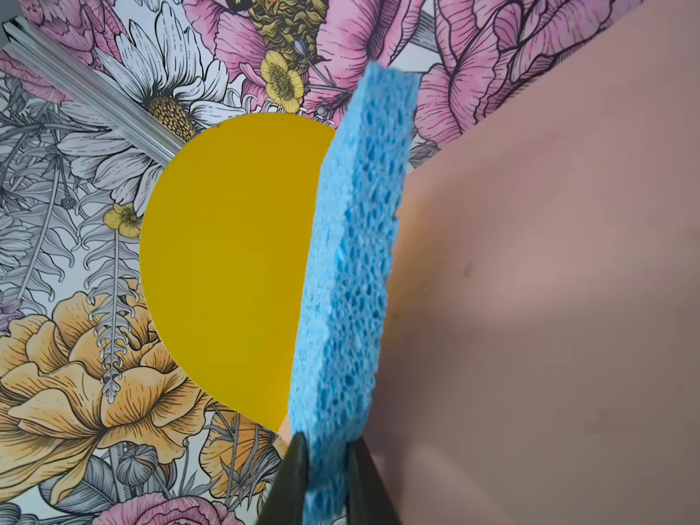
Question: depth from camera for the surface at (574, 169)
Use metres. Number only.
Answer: 0.085

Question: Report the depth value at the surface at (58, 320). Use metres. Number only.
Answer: 0.383

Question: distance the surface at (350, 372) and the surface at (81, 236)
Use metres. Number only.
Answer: 0.541

